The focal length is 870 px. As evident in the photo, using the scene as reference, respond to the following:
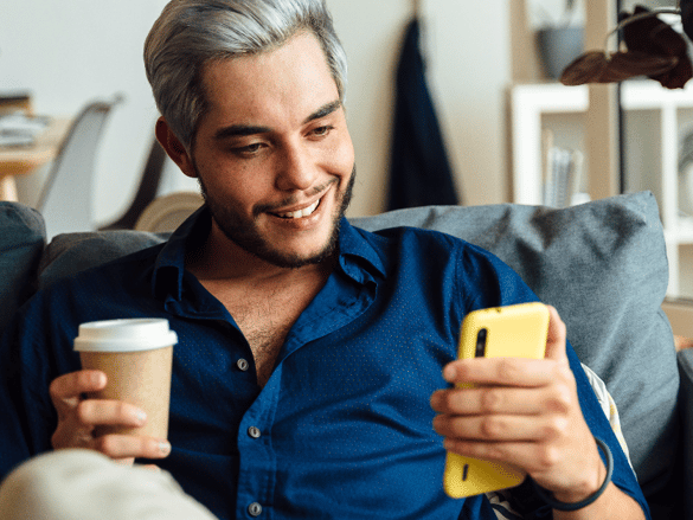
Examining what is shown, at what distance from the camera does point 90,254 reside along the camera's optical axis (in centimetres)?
139

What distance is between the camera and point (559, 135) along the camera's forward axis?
4.05 metres

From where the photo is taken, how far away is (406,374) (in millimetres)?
1123

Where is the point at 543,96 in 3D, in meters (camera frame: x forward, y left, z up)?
(4.04, -0.92, 0.77)

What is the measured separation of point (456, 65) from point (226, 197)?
12.0 feet

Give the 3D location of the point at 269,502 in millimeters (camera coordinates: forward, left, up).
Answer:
(1056, 92, -293)

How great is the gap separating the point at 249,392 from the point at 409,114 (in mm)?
3645

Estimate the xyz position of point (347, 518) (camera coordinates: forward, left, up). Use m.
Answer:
(1.05, 0.00, -0.31)

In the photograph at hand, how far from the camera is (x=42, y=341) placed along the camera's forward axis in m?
1.18

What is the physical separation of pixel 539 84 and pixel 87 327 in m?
3.55

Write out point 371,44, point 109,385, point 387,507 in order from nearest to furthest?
point 109,385 → point 387,507 → point 371,44

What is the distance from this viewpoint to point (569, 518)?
3.14 feet

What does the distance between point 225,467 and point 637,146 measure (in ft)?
8.90

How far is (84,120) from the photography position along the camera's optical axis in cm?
317

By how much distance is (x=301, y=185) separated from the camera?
3.78ft

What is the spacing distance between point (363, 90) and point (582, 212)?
356cm

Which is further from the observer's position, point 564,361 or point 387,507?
point 387,507

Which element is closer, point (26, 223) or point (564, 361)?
point (564, 361)

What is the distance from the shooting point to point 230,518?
1.07 metres

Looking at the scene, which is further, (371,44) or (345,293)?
(371,44)

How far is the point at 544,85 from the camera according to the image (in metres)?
4.02

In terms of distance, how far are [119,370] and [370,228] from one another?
68 cm

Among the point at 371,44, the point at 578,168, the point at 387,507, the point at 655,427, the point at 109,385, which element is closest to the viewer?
the point at 109,385
